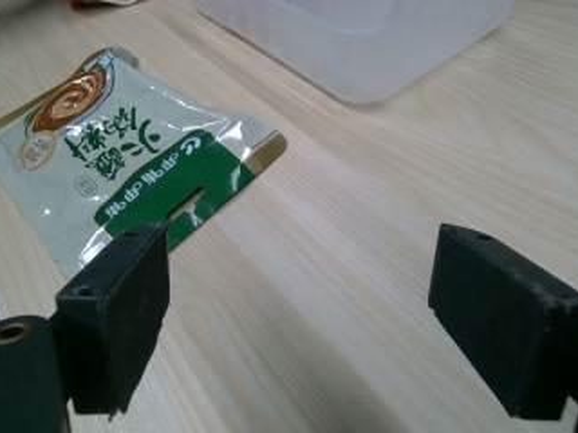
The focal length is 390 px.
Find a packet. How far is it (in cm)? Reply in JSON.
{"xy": [111, 148], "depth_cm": 22.5}
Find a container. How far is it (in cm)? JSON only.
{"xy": [362, 46], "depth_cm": 18.3}
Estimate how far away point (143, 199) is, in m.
0.196
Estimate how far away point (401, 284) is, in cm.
15.8
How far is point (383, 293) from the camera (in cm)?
15.7
